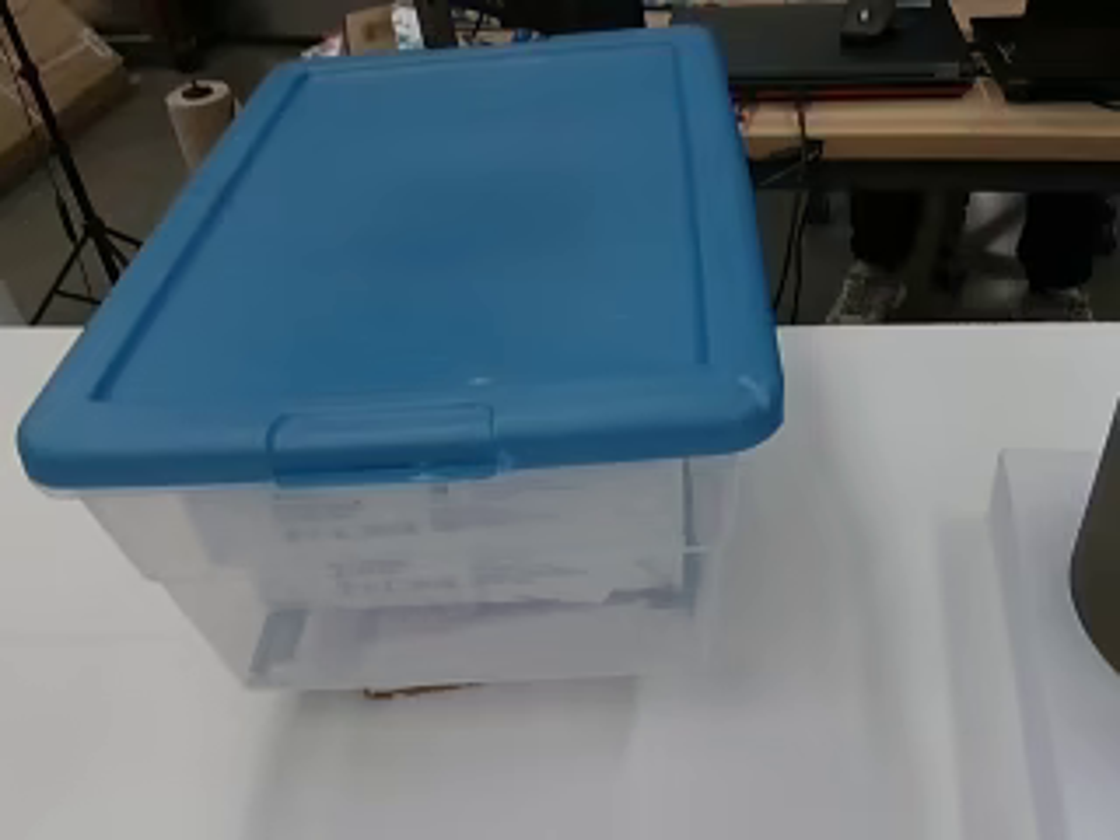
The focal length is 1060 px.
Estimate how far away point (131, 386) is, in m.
0.45
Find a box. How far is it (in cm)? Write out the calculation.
Position in the image: (414, 414)
Opposite edges: (35, 403), (775, 341)
Apparent size = √((775 − 35)² + (403 − 341)²) = 743 px
True size ≈ 28.9 cm
Depth = focal length × true size / apparent size = 1060 × 28.9 / 743 = 41.2 cm
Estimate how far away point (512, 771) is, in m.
0.53
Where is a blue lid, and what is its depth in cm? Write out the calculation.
Position in the image: (456, 264)
Opposite edges: (114, 295), (755, 234)
Apparent size = √((755 − 114)² + (295 − 234)²) = 644 px
True size ≈ 28.9 cm
Depth = focal length × true size / apparent size = 1060 × 28.9 / 644 = 47.6 cm
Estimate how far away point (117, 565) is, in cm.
65.6
